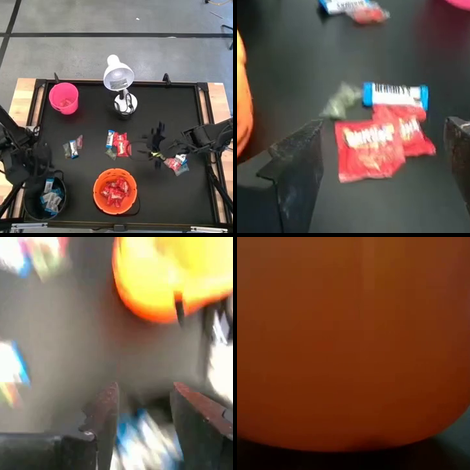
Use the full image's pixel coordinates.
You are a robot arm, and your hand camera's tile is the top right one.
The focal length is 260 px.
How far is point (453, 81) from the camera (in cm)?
39.9
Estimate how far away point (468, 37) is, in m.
0.452
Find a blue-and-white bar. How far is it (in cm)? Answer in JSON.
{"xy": [394, 95], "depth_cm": 35.8}
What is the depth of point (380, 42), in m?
0.414
